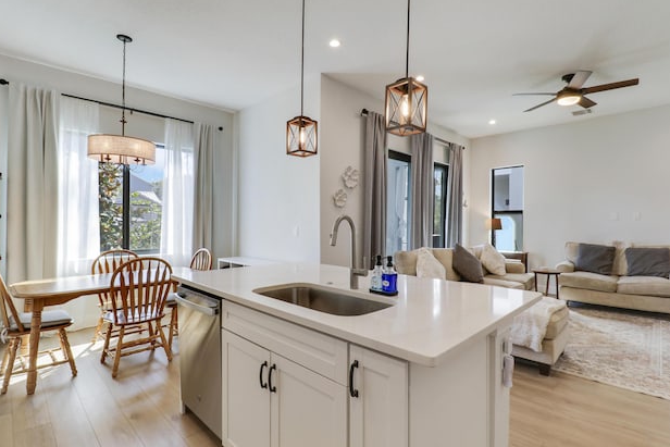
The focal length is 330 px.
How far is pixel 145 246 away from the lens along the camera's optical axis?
14.6 feet

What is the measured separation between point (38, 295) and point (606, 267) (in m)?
6.70

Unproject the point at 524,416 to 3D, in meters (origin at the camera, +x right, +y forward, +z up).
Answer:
(1.25, 2.17, -1.27)

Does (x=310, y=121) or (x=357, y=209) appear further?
(x=357, y=209)

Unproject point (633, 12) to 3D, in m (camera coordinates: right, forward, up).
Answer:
(2.43, 2.71, 1.72)

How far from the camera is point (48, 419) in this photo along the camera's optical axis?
83.4 inches

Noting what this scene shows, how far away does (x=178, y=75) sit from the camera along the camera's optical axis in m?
3.95

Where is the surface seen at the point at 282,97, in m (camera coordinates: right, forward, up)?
(-0.70, 4.43, 1.67)

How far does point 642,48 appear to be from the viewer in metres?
3.27

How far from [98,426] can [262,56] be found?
3378mm

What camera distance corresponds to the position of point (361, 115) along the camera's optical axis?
175 inches

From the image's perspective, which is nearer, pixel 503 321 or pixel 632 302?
pixel 503 321

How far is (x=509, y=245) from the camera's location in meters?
6.61

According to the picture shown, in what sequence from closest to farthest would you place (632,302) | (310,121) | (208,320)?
(208,320) < (310,121) < (632,302)

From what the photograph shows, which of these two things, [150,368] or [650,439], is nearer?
[650,439]

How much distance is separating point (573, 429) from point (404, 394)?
181cm

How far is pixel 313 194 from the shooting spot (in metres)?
3.98

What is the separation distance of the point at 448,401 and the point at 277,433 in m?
0.74

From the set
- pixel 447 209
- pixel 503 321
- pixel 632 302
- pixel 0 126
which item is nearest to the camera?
pixel 503 321

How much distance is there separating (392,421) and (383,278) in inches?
27.7

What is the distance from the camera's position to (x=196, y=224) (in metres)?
4.72

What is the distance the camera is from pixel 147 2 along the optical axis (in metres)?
2.63

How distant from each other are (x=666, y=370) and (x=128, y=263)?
4521 mm
